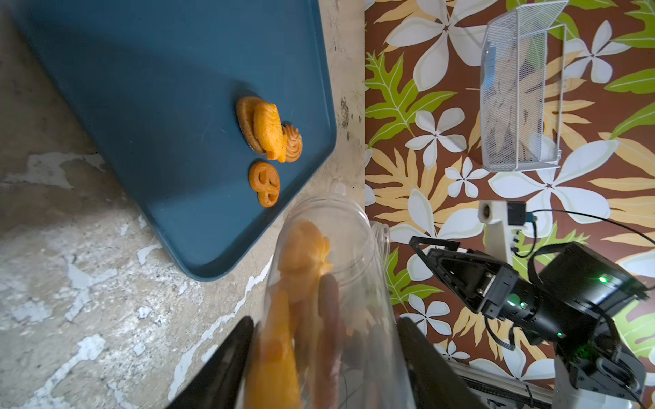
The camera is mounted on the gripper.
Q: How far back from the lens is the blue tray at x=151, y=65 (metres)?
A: The depth is 0.142 m.
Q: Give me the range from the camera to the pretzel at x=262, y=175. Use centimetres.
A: Around 23.4 cm.
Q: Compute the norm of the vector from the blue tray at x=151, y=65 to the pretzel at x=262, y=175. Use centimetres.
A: Close to 11.5 cm.
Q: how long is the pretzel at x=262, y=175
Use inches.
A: About 1.8 in.
